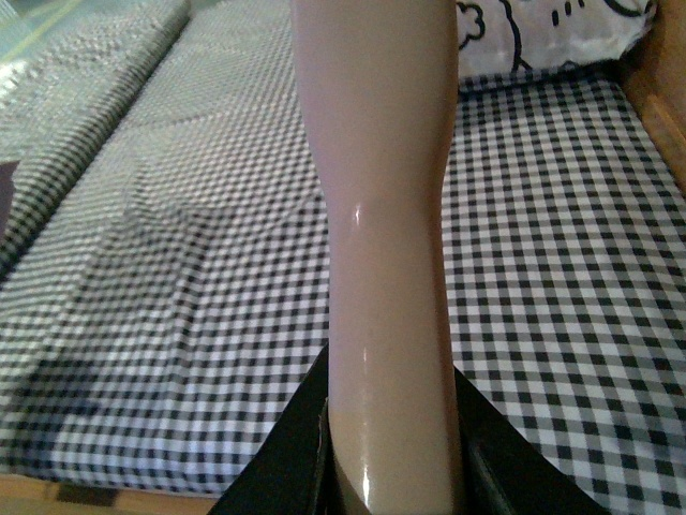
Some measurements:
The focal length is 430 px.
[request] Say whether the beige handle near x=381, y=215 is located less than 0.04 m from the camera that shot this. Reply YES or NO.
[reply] NO.
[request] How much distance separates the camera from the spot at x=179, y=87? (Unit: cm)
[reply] Roughly 106.0 cm.
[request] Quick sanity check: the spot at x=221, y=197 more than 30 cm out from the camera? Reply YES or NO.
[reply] YES.
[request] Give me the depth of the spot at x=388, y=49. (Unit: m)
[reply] Roughly 0.088 m.
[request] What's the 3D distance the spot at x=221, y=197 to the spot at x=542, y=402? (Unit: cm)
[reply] Roughly 55.7 cm.
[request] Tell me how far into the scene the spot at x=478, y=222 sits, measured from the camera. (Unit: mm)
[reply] Roughly 503 mm.
